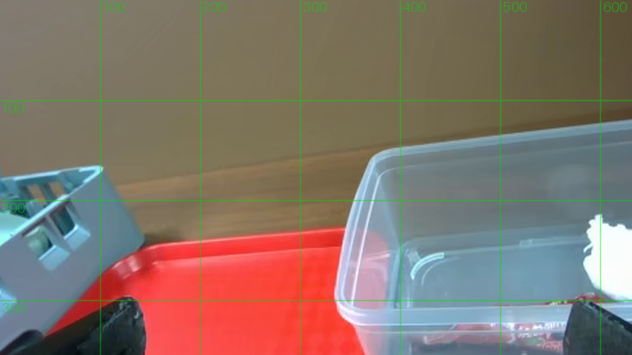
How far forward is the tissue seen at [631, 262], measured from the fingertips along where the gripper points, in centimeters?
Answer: about 16.3 centimetres
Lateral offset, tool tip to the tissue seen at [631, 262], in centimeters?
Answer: right 18.1 centimetres
